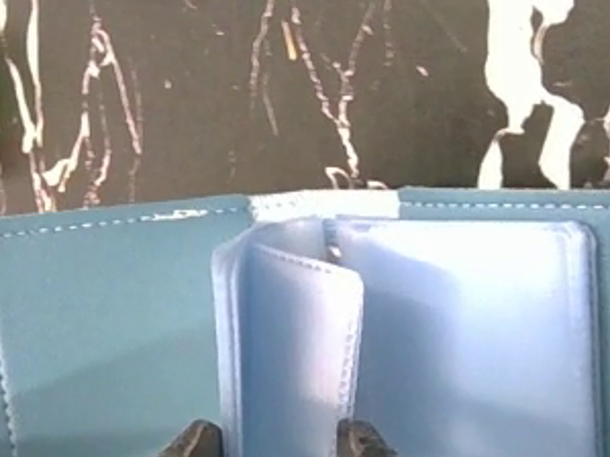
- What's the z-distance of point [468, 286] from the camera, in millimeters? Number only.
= 158
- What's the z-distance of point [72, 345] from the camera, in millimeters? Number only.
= 174
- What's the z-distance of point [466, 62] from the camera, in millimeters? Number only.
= 165
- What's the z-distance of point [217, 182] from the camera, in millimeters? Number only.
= 232
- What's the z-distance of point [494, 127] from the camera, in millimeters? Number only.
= 161
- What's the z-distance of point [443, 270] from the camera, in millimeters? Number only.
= 161
